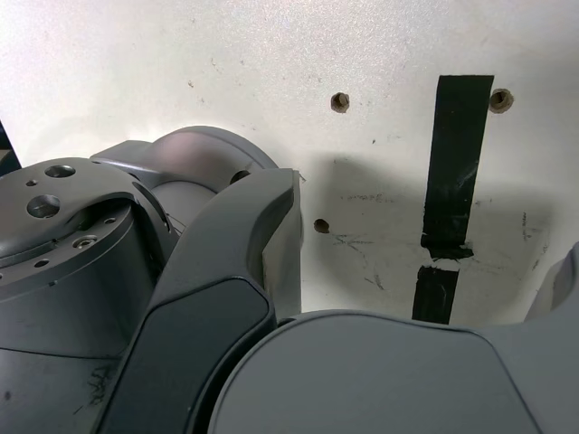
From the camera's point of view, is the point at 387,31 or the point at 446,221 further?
the point at 446,221

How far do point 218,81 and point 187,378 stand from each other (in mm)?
148

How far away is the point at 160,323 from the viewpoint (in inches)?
2.66

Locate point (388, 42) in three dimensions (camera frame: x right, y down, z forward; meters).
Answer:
(0.040, -0.069, 0.139)

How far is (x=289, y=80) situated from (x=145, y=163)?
8.4 cm

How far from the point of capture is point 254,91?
168 mm

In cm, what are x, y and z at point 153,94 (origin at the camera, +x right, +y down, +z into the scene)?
(-7.2, -6.6, 19.0)

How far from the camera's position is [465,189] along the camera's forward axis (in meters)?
0.156

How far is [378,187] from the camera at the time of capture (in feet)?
0.559

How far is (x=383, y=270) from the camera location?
0.192 metres

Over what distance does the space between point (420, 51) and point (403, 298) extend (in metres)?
0.126

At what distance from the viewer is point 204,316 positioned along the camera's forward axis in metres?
0.068

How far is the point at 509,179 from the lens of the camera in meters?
0.148

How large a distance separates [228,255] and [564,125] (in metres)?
0.136

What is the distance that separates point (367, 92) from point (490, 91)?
0.154 ft

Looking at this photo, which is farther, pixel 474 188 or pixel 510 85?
pixel 474 188

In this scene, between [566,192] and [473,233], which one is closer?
[566,192]

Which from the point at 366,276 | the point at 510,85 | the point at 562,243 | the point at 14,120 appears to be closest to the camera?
the point at 510,85

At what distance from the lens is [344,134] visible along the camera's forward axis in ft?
0.535

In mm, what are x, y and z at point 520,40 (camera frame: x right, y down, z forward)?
(83, -63, 124)

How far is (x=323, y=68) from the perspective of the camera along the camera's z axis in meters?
0.152

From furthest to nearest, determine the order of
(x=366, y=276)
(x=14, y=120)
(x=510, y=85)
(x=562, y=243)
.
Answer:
(x=14, y=120), (x=366, y=276), (x=562, y=243), (x=510, y=85)

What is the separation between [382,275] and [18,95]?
0.255 meters
